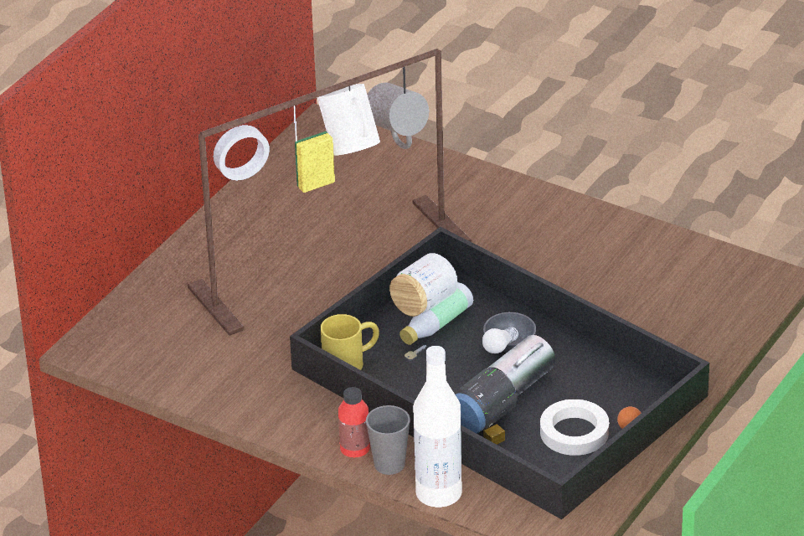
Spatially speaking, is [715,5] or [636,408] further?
[715,5]

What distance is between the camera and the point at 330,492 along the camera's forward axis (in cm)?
635.0

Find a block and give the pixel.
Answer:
(494, 434)

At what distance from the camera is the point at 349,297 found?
17.496 feet

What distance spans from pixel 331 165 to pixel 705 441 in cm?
143.9

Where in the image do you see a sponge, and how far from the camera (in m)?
(314, 162), 5.333 m

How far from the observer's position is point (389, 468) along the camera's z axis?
16.632 feet

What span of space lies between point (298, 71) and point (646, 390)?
3.438 feet

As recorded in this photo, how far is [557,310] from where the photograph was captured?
5.362 meters

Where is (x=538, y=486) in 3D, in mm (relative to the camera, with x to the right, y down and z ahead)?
(222, 356, 4982)

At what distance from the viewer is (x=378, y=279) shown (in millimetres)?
5379

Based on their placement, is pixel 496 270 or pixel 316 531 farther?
pixel 316 531

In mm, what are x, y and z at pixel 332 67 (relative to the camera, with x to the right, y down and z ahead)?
(-172, -498, 7575)

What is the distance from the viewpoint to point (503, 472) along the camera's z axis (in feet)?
16.497

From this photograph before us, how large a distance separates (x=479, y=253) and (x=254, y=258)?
42.4 centimetres

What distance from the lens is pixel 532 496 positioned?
500.7cm

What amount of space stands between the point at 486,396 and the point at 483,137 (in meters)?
2.284

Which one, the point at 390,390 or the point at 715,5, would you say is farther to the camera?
the point at 715,5

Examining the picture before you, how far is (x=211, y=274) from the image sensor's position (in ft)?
17.648
